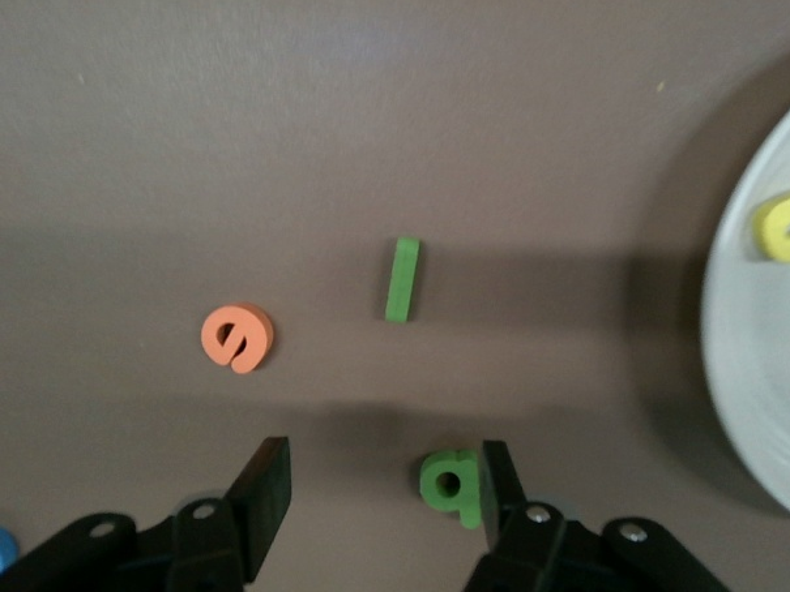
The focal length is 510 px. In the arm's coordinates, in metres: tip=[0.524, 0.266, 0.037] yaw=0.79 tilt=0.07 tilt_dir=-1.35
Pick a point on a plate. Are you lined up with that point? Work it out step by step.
Plate: pixel (767, 308)
Where the gripper would land: (397, 410)
Error right in the picture: about 0.138 m
Error up in the picture: about 0.042 m
Picture right, in the arm's axes = (cos(yaw), sin(yaw)) = (cos(0.79), sin(0.79)) = (0.704, 0.710)
Picture up, in the arm's axes = (-sin(yaw), cos(yaw)) = (-0.710, 0.704)
Move = error right * picture right + error up * picture up = 0.138 * (0.704, 0.710) + 0.042 * (-0.710, 0.704) = (0.067, 0.128) m
Goal = tip + move = (0.524, 0.266) + (0.067, 0.128) = (0.591, 0.394) m
Length of the move = sqrt(0.067^2 + 0.128^2) = 0.144 m
Lined up (within 0.02 m)? 0.144 >= 0.02, so no
